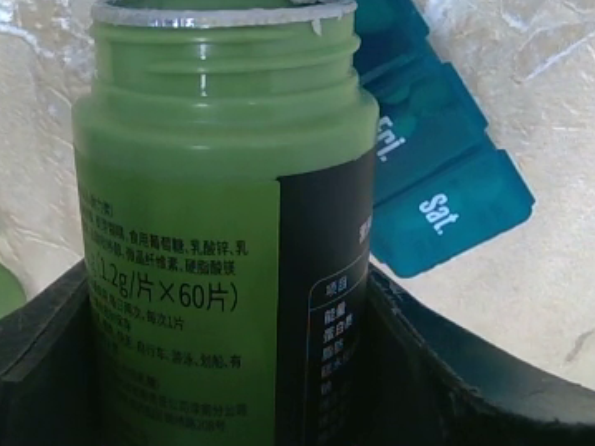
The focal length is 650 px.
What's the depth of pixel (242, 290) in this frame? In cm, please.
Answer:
about 9.2 cm
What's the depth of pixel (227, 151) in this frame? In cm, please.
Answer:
about 8.3 cm
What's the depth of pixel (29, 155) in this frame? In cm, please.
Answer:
about 16.9 cm
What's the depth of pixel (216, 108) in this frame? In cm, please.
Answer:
about 8.4 cm
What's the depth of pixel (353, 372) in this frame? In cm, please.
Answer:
about 11.5 cm
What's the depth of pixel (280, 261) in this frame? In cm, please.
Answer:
about 9.2 cm
